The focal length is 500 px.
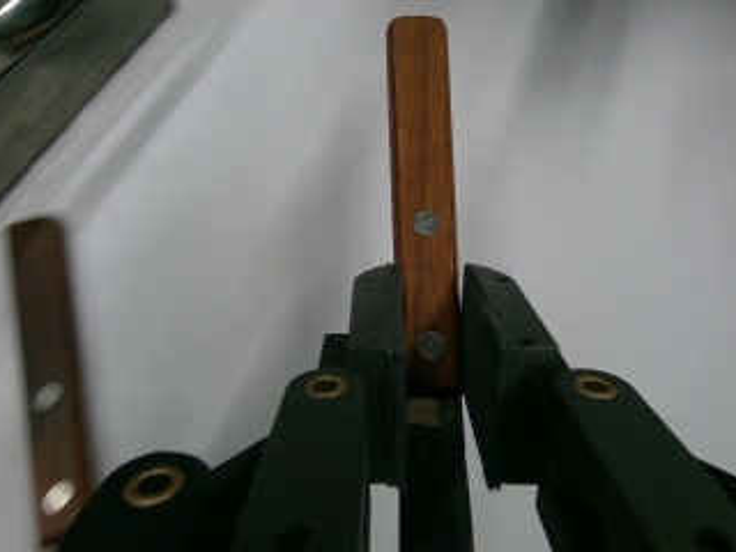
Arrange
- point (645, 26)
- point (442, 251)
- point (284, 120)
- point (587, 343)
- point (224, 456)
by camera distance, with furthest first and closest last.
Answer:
1. point (645, 26)
2. point (284, 120)
3. point (587, 343)
4. point (224, 456)
5. point (442, 251)

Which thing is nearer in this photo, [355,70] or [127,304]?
[127,304]

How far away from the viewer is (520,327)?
0.251 feet

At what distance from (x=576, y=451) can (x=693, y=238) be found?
0.165 meters

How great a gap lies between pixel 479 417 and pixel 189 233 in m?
0.128

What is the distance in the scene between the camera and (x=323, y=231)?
0.178 meters

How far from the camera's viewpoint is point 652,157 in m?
0.203

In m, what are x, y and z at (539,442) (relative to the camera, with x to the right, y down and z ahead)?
(0.025, 0.025, 0.073)

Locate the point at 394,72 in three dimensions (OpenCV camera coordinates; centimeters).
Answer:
(0.6, -4.4, 10.6)

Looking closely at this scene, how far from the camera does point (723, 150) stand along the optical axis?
207mm

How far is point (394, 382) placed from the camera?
7.3 cm

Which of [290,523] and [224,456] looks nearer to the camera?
[290,523]

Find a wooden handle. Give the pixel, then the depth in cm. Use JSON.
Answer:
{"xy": [422, 196], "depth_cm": 9.8}

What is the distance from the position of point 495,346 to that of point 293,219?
0.388 feet

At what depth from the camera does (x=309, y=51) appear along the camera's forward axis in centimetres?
21.7

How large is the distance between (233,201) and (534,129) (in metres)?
0.125

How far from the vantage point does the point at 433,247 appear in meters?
0.096

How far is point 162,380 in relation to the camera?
0.152m
